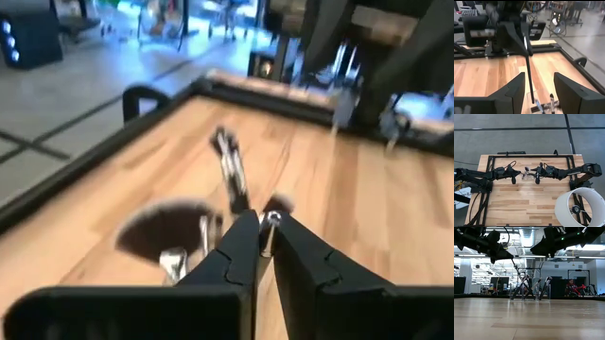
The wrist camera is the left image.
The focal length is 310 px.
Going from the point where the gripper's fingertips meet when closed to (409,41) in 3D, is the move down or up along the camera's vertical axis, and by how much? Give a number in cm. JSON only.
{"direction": "up", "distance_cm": 9.0}

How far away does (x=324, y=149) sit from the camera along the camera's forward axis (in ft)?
1.784

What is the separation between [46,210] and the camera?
0.369 meters

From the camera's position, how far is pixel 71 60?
3.136 metres

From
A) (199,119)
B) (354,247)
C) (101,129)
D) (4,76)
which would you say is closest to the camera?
(354,247)

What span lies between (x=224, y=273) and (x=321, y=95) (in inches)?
28.40

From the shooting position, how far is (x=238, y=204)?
296 millimetres

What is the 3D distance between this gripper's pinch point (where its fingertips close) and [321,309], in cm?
5.1

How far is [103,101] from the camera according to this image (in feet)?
8.061

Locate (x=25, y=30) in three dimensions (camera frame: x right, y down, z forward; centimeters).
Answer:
(-173.8, -120.3, 269.0)

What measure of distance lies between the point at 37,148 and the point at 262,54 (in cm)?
162.2

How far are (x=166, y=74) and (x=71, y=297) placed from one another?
3213 millimetres

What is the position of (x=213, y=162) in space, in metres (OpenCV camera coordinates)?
(-0.019, -0.011, 0.482)

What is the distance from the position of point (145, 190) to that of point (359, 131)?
41.6cm

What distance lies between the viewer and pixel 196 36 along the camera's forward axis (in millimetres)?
4088

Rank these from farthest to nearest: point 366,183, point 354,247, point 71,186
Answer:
point 366,183 → point 71,186 → point 354,247

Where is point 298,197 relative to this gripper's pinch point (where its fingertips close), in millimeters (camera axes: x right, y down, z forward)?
(87, 18, 321)

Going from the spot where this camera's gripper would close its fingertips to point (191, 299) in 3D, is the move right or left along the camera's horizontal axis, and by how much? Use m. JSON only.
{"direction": "left", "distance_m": 0.018}

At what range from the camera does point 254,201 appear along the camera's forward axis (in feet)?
1.355

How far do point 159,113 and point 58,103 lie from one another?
2163 mm

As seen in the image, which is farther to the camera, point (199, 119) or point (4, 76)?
point (4, 76)

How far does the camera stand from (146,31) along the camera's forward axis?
368.0cm

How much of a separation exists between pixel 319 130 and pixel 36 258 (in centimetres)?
50.2

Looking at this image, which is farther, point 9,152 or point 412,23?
point 9,152

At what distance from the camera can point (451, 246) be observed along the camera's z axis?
37.3 centimetres

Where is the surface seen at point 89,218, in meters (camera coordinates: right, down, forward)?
(-0.162, 0.057, 0.365)

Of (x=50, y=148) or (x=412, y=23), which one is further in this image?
(x=50, y=148)
